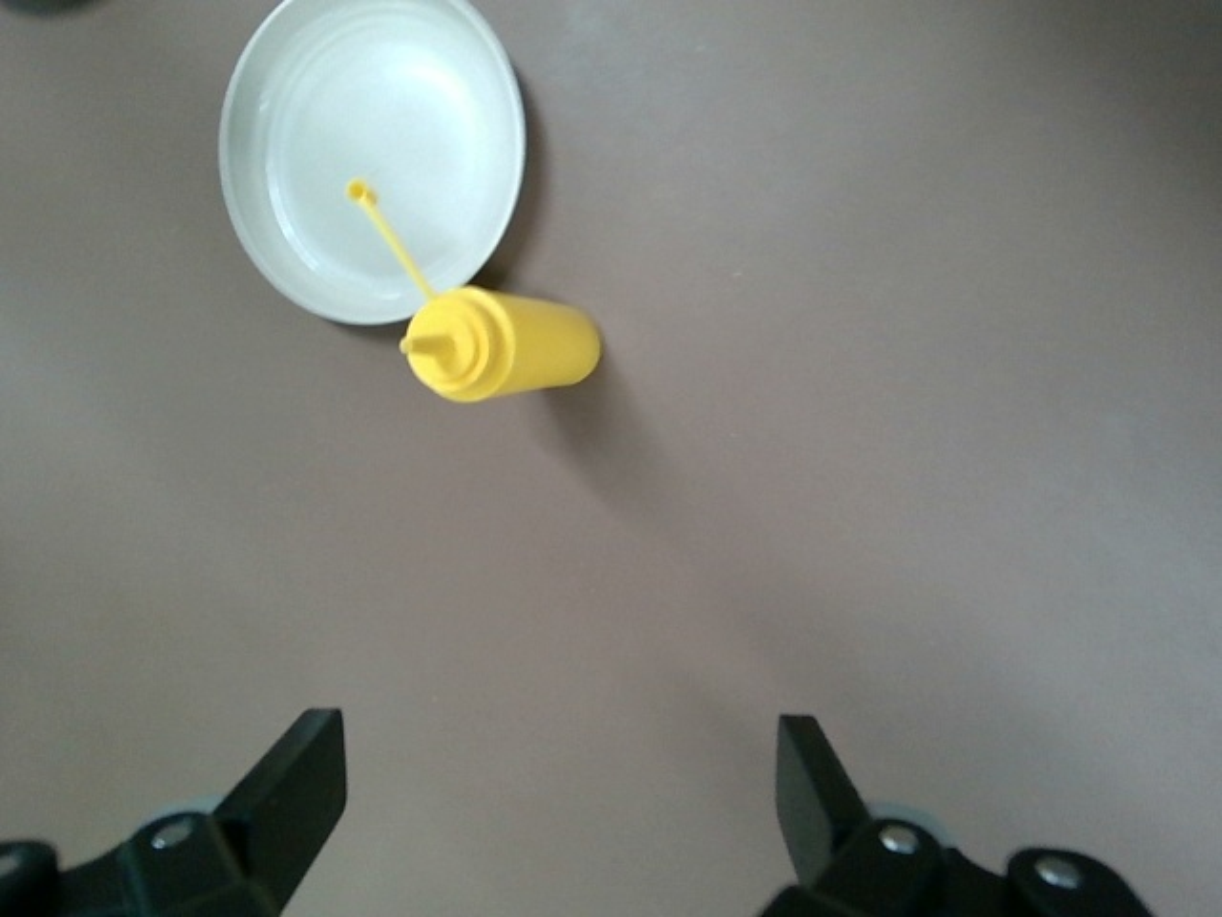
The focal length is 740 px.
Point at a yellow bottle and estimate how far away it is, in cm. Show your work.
Pixel: (478, 344)
Edges: (491, 294), (509, 391)
Size in pixels = √((509 - 491)² + (391 - 294)²) = 99 px
True size ≈ 4.3 cm
Depth = focal length × true size / size in pixels = 740 × 4.3 / 99 = 32.1 cm
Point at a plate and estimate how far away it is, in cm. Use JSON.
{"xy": [392, 94], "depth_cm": 44.1}
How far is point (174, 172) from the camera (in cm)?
49.3
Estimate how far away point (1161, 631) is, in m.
0.385
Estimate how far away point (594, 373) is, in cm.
44.0
